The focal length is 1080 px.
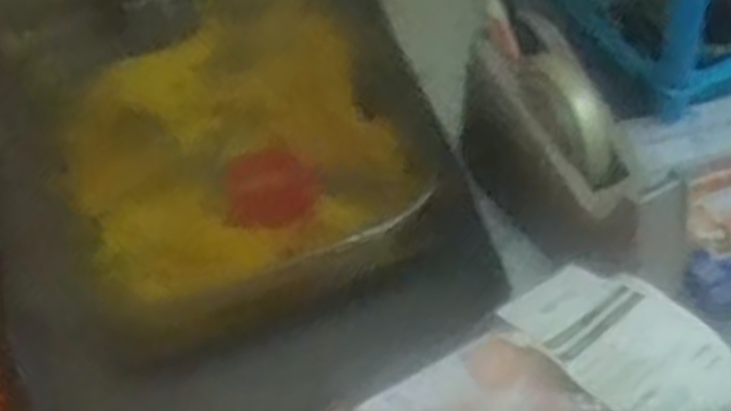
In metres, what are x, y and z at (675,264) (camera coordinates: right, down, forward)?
(0.196, 0.037, 0.673)

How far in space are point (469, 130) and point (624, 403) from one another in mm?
282

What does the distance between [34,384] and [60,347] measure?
2.7cm

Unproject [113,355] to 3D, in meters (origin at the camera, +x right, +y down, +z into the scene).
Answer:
(-0.157, 0.094, 0.693)

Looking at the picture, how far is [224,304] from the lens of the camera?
27.23 inches

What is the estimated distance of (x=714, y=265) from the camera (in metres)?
0.676

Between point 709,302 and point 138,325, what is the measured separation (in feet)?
1.201

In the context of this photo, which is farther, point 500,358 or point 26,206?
point 26,206

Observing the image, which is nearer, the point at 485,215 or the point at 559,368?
the point at 559,368

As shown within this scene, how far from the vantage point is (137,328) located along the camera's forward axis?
2.279 feet

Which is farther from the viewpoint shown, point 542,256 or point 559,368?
point 542,256

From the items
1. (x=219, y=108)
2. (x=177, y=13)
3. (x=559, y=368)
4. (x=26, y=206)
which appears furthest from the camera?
(x=219, y=108)

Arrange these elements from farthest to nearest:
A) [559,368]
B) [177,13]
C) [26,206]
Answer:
[26,206]
[177,13]
[559,368]

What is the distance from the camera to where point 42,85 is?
2.688 feet

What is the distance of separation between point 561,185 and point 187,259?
24.2cm

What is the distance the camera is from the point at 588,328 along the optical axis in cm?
55.1

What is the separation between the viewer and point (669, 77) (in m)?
0.756

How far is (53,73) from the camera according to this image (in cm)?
82.3

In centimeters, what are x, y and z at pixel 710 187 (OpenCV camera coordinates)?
(24.1, -1.3, 74.1)

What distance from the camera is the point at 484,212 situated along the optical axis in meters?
0.708

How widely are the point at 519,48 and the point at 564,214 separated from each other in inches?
4.38

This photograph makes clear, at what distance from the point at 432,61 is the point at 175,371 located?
391 millimetres

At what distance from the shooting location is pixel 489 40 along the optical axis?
68.8 centimetres
